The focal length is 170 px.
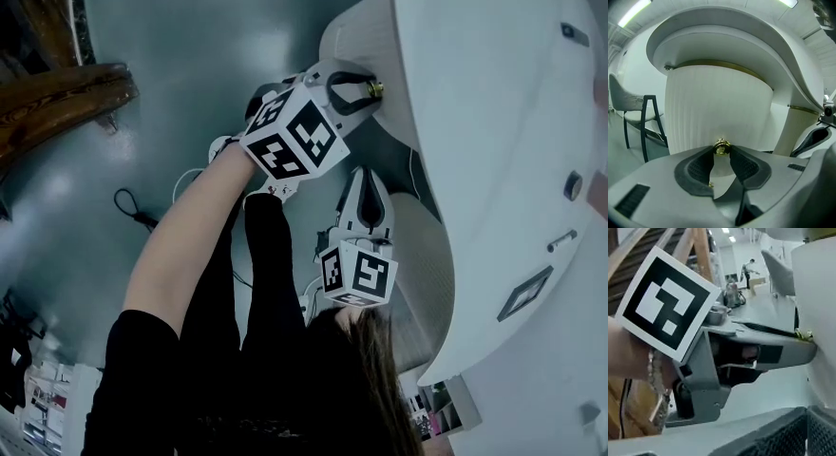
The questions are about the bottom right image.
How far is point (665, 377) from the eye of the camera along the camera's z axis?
0.626 feet

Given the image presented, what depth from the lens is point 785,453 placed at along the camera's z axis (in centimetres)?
8.4

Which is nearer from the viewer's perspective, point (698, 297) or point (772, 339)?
point (698, 297)

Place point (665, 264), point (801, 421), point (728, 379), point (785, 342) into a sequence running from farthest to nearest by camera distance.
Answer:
point (728, 379) > point (785, 342) > point (665, 264) > point (801, 421)

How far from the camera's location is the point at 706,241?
8.293 ft

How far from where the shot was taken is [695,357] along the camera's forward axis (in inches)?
6.27

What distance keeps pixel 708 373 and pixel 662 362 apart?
55mm

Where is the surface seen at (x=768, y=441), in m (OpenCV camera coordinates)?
(0.019, 0.050, 0.078)

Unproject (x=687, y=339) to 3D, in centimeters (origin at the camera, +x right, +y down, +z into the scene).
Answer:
(-2.8, -0.2, 14.9)

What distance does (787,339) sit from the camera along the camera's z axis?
0.168 m

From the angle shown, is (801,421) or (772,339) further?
(772,339)

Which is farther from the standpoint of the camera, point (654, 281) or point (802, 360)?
point (802, 360)

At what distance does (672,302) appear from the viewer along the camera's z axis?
0.143 meters

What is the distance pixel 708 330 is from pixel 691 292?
0.117 feet

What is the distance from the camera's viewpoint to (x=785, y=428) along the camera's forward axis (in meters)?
0.086

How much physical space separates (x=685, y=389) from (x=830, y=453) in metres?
0.144

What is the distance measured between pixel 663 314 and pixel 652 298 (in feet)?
0.049

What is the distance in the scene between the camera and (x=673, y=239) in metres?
2.100

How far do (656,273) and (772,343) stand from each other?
0.392ft

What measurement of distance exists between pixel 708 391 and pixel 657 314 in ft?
0.264

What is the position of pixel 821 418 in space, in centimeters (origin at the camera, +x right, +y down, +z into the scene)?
(5.2, 4.6, 8.2)

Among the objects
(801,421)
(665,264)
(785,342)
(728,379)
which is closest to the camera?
(801,421)

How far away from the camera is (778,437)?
3.15 inches
